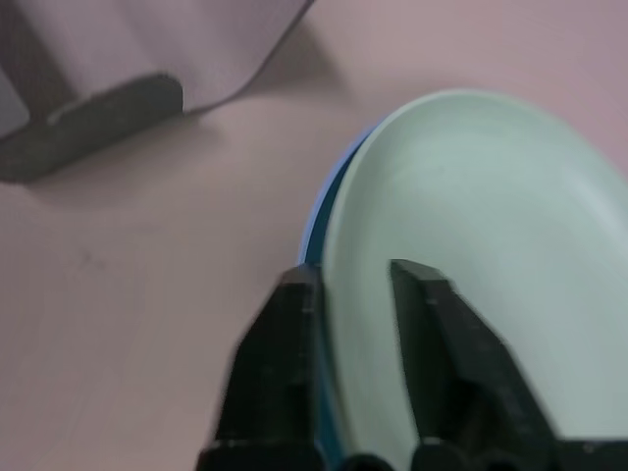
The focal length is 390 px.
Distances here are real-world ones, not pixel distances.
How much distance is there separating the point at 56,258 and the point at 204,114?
0.237 ft

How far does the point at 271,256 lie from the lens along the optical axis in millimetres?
149

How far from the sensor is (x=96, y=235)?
126mm

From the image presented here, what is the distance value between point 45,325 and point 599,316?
0.714ft

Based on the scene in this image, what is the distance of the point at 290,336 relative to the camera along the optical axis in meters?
0.069

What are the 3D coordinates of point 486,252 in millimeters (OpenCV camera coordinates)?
(74, 7, 162)

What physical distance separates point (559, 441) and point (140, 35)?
17.1 cm

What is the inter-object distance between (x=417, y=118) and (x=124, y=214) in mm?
108

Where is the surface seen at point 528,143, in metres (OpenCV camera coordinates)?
(0.099, -0.041, 0.173)

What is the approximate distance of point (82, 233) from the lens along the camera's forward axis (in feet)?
0.409

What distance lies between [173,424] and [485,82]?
236 millimetres

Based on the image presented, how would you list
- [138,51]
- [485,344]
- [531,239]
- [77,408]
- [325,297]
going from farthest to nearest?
[531,239] > [138,51] > [77,408] > [325,297] > [485,344]

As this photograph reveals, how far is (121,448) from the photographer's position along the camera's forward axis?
117 millimetres

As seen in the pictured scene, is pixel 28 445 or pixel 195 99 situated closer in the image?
pixel 28 445

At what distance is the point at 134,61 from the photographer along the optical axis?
0.142 meters

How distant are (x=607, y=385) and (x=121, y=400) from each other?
0.622ft

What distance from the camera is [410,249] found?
0.461 ft

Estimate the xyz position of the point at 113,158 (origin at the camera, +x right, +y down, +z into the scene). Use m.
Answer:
(-0.067, -0.027, 0.133)

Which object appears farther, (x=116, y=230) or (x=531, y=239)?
(x=531, y=239)

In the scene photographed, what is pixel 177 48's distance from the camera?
150mm

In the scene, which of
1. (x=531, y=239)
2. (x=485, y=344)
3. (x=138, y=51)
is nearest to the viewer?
(x=485, y=344)

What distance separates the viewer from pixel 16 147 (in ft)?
0.320

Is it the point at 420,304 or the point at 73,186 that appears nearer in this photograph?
the point at 420,304
